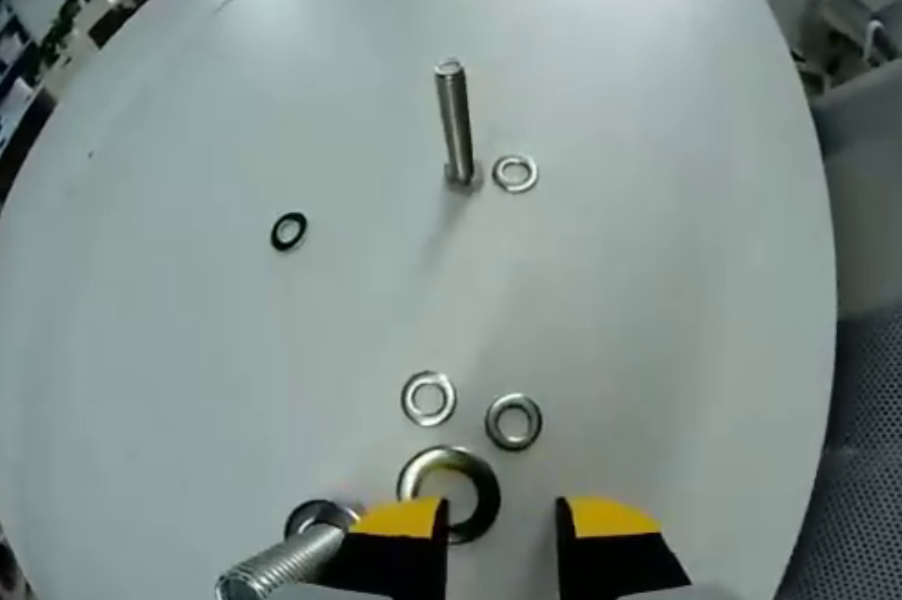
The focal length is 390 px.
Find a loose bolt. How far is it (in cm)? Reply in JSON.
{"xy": [277, 559], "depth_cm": 7.6}
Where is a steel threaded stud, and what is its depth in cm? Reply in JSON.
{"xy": [453, 122], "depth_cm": 11.4}
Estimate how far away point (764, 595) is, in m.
0.109
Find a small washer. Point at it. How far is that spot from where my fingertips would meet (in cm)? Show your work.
Where the fingertips would meet: at (490, 476), depth ≈ 12.4 cm
Small washer: at (515, 173), depth ≈ 15.3 cm
Forward = object depth - fingertip depth = 15.3 - 12.4 = 2.9 cm
Right of the fingertips ≈ 1.0 cm
Down from the fingertips ≈ -11.6 cm
Straight-line distance = √(forward² + right² + down²) = √(2.9² + 1.0² + (-11.6)²) = 12.0 cm
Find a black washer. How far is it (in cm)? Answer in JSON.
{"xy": [288, 230], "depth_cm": 14.7}
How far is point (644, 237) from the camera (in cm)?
14.7
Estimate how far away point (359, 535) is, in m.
0.078
